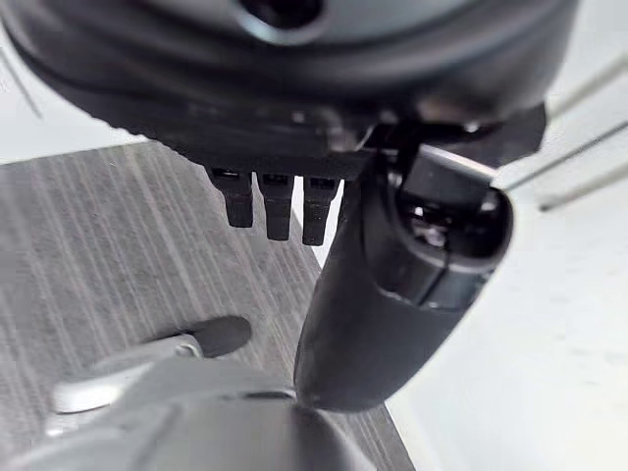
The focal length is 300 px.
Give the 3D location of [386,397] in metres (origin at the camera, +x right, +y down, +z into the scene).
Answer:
(0.016, 0.043, 0.084)

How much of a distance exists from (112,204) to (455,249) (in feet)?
2.319

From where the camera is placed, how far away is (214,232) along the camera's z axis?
656mm

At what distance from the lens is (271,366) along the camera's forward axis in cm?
62.4

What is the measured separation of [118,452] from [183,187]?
59.4 cm

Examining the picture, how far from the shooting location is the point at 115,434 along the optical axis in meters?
0.167

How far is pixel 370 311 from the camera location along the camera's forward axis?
0.063m

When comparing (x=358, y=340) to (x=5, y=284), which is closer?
(x=358, y=340)

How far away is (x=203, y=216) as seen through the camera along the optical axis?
65.6 cm

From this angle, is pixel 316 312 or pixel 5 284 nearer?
pixel 316 312

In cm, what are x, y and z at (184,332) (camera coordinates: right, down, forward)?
(-27.8, 16.5, 57.8)

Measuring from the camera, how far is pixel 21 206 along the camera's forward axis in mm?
526

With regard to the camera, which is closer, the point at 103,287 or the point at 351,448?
the point at 351,448

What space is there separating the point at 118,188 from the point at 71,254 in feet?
0.498

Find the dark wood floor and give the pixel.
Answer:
[108,244]

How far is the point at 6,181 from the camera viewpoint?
0.530 metres

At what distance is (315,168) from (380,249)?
0.033m

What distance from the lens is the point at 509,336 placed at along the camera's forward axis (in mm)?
376
